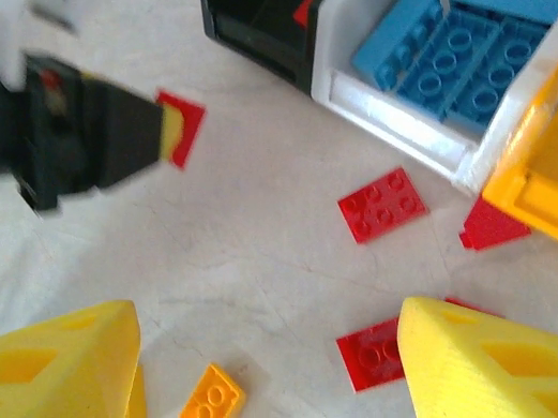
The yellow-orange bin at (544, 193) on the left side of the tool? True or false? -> false
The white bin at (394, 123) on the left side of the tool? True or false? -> false
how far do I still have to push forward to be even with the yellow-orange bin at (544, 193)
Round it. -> 10 cm
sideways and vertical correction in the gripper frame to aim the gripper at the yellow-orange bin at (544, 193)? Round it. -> right by 13 cm; down by 3 cm
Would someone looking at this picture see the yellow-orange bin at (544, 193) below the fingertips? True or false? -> false
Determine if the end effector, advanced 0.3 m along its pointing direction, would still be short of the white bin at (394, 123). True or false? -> false
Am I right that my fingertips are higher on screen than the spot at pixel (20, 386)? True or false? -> true
